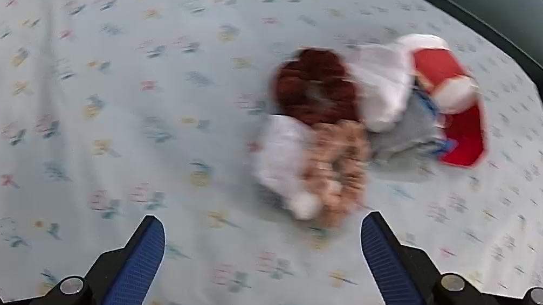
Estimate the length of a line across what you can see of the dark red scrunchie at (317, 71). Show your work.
Physical size ≈ 6.3 cm
Opposite edges: (272, 91), (351, 82)
Apparent size = √((351 - 272)² + (91 - 82)²) = 80 px
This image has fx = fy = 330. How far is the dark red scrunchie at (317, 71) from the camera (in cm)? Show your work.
Depth = focal length × physical size / apparent size = 330 × 6.3 / 80 = 26.0 cm
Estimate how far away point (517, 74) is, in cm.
41.9
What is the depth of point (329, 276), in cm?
22.0
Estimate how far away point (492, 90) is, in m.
0.373
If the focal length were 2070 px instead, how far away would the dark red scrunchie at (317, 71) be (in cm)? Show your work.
Depth = focal length × physical size / apparent size = 2070 × 6.3 / 80 = 163.0 cm
